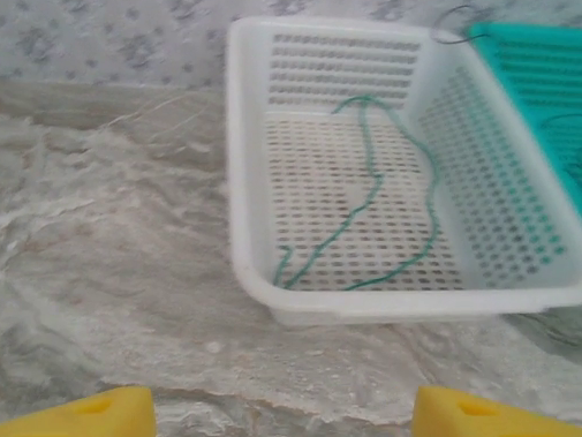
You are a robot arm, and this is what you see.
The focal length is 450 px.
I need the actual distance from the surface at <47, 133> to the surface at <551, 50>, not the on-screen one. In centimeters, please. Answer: 59.7 cm.
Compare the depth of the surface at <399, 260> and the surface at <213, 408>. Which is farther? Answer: The surface at <399, 260>.
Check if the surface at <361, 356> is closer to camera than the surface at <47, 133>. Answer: Yes.
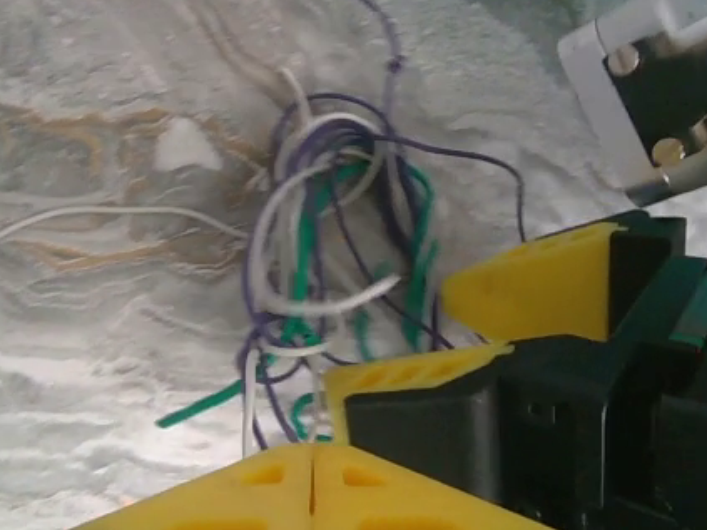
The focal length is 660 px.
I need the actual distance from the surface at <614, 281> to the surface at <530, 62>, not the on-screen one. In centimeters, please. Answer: 12.7 cm.
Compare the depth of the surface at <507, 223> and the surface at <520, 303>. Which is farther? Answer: The surface at <507, 223>.
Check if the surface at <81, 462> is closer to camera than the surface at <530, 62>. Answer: Yes.
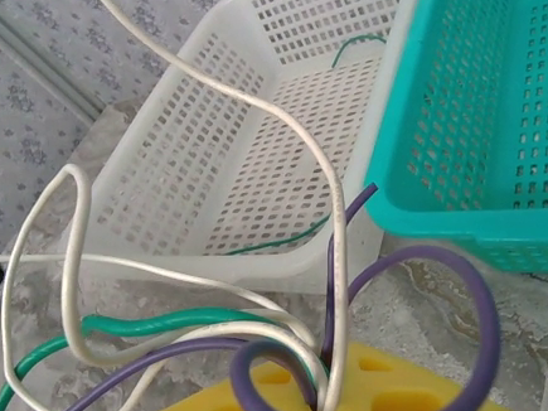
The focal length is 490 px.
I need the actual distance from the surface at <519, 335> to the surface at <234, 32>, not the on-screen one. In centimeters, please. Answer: 42.6 cm.
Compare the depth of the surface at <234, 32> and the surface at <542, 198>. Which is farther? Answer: The surface at <234, 32>.
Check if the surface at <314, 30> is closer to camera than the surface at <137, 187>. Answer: No.
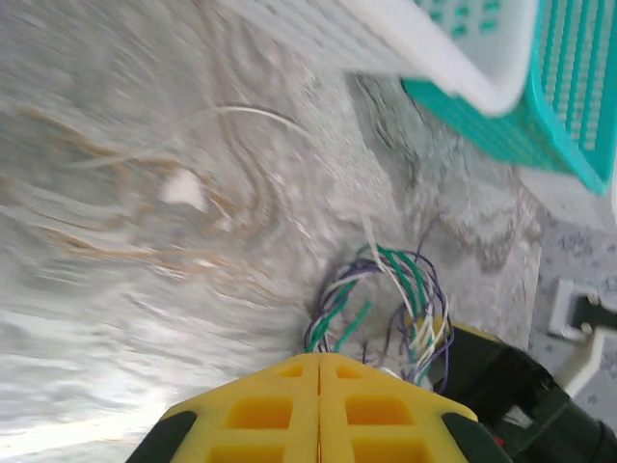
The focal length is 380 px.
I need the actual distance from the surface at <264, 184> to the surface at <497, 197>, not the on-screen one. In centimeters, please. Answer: 33.7 cm.
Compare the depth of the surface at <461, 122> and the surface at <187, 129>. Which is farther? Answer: The surface at <461, 122>.
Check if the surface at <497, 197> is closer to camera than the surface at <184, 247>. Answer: No.
